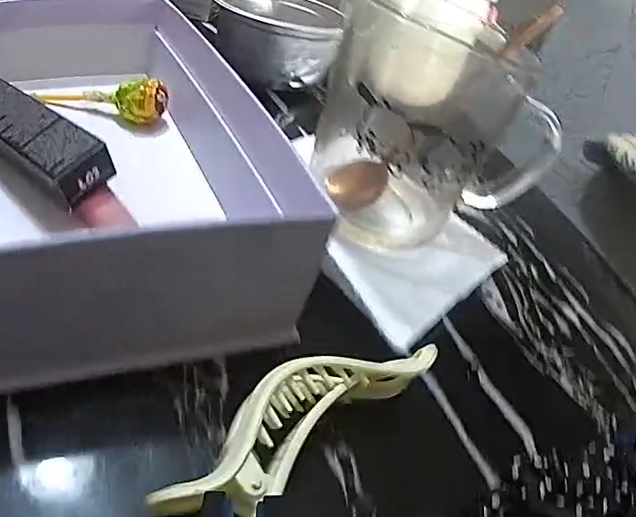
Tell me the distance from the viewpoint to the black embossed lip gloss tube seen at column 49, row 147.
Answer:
7.9 inches
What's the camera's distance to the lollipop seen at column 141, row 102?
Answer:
10.6 inches
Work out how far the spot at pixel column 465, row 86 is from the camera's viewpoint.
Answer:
7.9 inches
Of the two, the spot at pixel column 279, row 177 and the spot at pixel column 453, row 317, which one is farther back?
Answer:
The spot at pixel column 453, row 317
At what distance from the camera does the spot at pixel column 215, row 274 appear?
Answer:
6.5 inches
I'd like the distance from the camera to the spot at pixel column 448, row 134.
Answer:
8.5 inches
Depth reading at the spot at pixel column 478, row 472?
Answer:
7.4 inches
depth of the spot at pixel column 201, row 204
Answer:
9.7 inches
